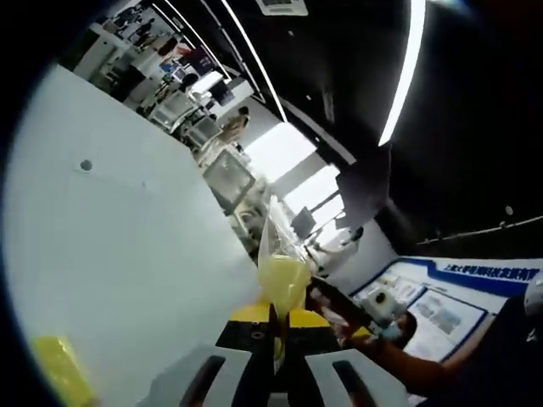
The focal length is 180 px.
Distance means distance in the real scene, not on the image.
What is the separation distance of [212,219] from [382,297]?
0.664 metres

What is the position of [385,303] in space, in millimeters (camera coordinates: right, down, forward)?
(198, 158, 269)

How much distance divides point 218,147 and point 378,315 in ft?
11.309

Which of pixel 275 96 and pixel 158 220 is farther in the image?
pixel 275 96

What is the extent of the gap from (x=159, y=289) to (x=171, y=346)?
12.0cm

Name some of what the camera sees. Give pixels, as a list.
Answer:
- clear plastic bag (281, 271)

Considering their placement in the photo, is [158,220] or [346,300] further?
[158,220]

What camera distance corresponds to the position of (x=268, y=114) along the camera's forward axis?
502.0cm

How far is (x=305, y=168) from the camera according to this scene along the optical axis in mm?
4553

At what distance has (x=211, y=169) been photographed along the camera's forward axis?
49.11 inches

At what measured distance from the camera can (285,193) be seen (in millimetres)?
4565

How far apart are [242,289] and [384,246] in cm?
387.1

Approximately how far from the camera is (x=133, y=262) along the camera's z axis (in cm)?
26.0

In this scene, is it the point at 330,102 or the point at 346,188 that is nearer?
the point at 346,188

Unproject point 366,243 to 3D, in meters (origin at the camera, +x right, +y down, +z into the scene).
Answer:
(1.910, 0.546, 3.628)

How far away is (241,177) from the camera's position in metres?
1.448

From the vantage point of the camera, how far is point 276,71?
3.157 m

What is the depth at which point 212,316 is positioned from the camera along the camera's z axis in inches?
14.19
